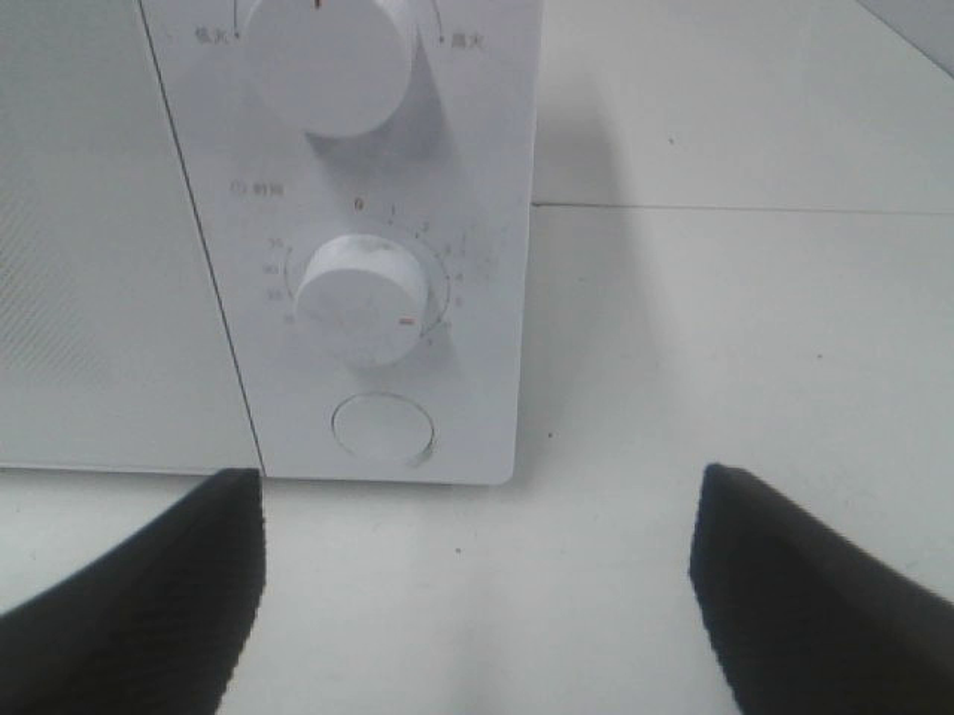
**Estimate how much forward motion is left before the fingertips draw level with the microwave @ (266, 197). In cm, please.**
10.5

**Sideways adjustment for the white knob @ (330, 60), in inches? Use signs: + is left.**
+1.2

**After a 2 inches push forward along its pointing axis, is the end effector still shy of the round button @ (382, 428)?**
yes

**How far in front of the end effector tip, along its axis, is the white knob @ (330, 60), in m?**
0.074

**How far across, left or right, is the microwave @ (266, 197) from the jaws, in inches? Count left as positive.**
+2.2

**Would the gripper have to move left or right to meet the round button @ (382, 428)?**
left

